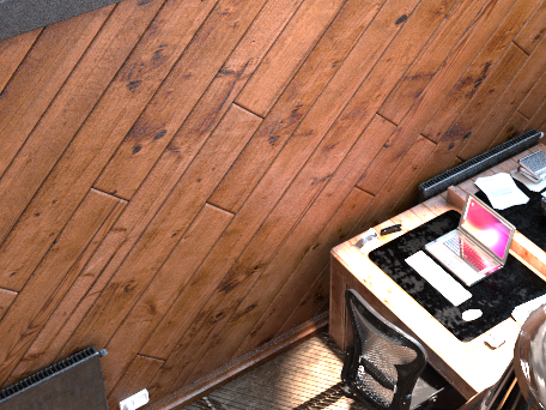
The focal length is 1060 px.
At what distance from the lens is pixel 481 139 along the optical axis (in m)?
6.67

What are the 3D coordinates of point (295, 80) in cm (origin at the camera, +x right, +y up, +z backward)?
(11, 63, -540)

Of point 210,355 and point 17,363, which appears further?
point 210,355

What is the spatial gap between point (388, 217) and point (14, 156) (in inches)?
104

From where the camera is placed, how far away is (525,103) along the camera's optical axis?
6.73 metres

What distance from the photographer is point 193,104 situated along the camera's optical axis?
16.7 feet

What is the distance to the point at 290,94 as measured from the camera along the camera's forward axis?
5435mm

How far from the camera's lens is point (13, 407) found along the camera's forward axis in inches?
213

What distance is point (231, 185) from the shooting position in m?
5.56

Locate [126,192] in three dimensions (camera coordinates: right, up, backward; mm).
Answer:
(-705, 62, -5159)

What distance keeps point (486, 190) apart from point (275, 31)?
204cm

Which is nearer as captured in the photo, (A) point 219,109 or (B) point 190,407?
(A) point 219,109

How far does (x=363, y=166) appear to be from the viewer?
20.1 feet

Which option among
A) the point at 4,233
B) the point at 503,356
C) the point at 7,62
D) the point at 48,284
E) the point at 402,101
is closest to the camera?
the point at 7,62

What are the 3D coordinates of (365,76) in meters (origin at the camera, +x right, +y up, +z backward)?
(0.50, 0.70, -5.70)

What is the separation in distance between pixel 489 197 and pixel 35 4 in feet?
10.7

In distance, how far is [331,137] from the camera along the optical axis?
19.1ft

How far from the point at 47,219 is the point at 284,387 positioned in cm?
206

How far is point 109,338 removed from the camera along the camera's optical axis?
18.6 feet

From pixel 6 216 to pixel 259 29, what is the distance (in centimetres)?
146

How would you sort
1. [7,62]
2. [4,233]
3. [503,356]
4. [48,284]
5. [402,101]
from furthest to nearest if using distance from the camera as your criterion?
[402,101] → [503,356] → [48,284] → [4,233] → [7,62]

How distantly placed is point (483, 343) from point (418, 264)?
648mm

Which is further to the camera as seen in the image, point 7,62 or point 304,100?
point 304,100
